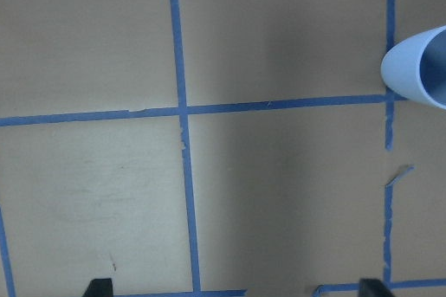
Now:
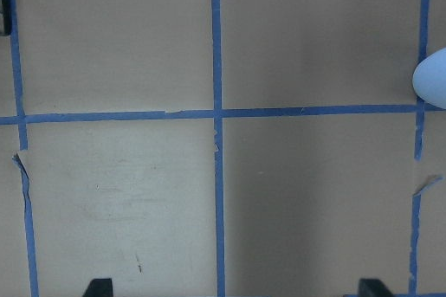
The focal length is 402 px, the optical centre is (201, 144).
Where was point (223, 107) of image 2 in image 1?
[188, 104]
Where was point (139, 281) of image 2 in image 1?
[114, 279]
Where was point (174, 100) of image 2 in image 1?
[137, 99]
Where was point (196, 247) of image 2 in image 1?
[168, 244]
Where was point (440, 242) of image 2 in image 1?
[412, 231]
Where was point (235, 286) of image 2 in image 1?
[210, 280]
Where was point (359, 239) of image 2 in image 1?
[331, 230]
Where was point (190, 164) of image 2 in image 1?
[158, 162]
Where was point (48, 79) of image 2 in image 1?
[6, 82]
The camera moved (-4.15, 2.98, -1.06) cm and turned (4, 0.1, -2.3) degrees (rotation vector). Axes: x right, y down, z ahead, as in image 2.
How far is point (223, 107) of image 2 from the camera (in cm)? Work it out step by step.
In image 1: (188, 104)
Lens distortion: small
Corrected for the turn = (188, 104) rotated by (-4, -0.1, 2.3) degrees = (188, 132)
Disparity in x = 188 − 223 = -35 px
Pixels from centre = 188 − 201 = -13 px
Depth = (focal length × move right − pixels from centre × move ahead) / disparity = (402 × (-4.15) − (-13) × (-1.06)) / (-35) = (-1668.3 − 13.78) / (-35) = -1682.08 / (-35) = 48.1 cm
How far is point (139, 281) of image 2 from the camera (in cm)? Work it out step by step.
In image 1: (114, 279)
Lens distortion: small
Corrected for the turn = (114, 279) rotated by (-4, -0.1, 2.3) degrees = (105, 307)
Disparity in x = 105 − 139 = -34 px
Pixels from centre = 105 − 201 = -96 px
Depth = (focal length × move right − pixels from centre × move ahead) / disparity = (402 × (-4.15) − (-96) × (-1.06)) / (-34) = (-1668.3 − 101.76) / (-34) = -1770.06 / (-34) = 52.1 cm
